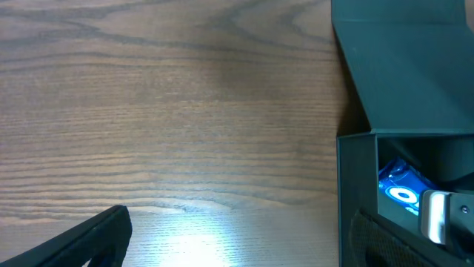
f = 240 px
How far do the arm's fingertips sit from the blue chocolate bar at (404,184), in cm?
It's 27.6 cm.

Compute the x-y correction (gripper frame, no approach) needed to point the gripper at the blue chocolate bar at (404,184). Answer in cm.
Move the gripper 19.8 cm to the right and 10.7 cm down.

